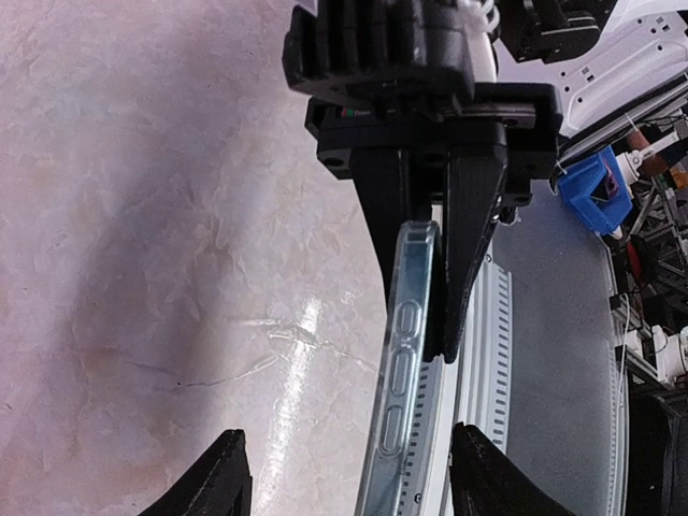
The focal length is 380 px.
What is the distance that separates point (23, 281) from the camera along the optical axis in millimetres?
179

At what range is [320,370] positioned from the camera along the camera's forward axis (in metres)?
0.274

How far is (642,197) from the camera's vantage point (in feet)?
9.664

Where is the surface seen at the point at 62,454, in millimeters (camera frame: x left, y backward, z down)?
(165, -158, 115)

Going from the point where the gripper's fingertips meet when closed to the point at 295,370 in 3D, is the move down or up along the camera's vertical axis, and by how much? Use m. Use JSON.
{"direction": "down", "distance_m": 0.029}

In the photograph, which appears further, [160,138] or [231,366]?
[160,138]

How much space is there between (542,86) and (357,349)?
0.235 meters

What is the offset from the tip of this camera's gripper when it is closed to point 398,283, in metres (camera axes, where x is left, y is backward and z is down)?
(-0.013, -0.009, -0.044)

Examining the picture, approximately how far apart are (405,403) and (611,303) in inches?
30.46

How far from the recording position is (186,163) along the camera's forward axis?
10.75 inches

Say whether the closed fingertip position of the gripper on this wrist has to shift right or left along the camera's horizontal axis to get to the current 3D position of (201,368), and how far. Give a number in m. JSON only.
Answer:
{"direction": "left", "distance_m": 0.094}

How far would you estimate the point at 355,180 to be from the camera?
0.451 ft

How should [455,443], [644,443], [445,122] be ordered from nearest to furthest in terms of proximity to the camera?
[455,443]
[445,122]
[644,443]

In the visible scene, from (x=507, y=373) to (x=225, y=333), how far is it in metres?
0.307

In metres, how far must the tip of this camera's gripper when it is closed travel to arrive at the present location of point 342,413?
0.188

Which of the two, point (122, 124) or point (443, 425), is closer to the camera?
point (122, 124)

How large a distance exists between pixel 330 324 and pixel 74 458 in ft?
0.684

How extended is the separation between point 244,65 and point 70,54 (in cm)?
17.6

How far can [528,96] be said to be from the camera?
0.117 metres

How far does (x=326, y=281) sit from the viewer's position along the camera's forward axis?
1.003 ft

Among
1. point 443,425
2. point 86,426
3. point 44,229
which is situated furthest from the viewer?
point 443,425

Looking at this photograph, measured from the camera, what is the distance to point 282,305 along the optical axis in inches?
10.89

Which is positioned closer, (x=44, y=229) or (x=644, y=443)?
(x=44, y=229)

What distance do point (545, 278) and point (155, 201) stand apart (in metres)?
0.507

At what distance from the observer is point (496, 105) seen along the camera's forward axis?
12.2 centimetres

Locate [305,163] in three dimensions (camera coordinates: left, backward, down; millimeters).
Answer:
(36, -339, -86)

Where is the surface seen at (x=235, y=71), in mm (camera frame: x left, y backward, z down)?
(108, -335, -185)
